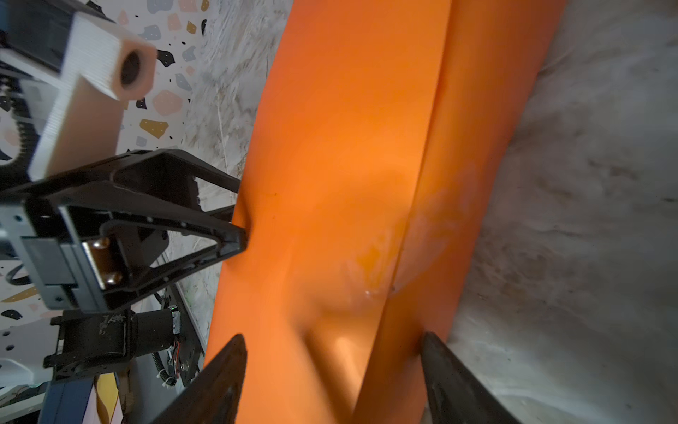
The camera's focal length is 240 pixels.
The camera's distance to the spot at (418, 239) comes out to 8.1 cm.
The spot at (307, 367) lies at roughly 9.7 cm from the camera.
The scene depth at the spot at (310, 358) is 9.6 cm.
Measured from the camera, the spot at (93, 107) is 12.5 cm away.
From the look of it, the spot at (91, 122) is 12.7 cm from the camera.
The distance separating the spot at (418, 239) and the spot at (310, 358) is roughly 6.2 cm.
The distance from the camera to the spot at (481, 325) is 12.7 cm.
